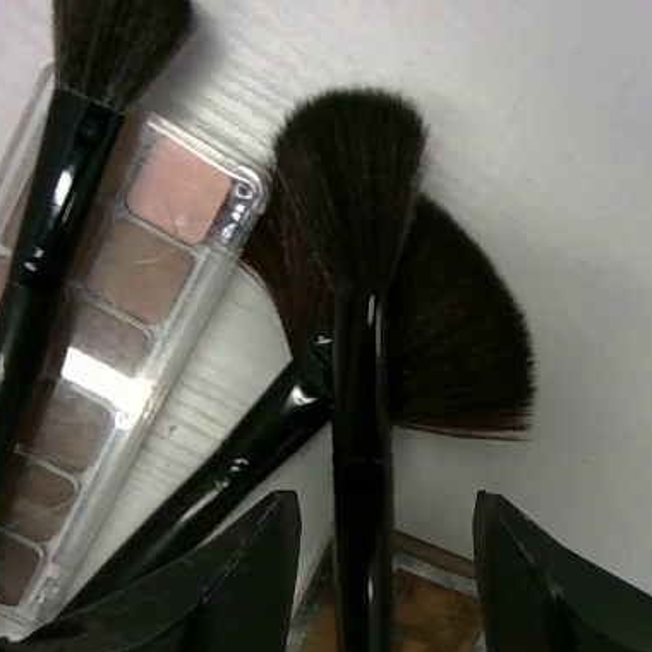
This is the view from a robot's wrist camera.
Measured against the claw, the fan brush at <450, 352> lies right.
The remaining forward travel before the fingers are even with the fan brush at <450, 352> is 31 mm.
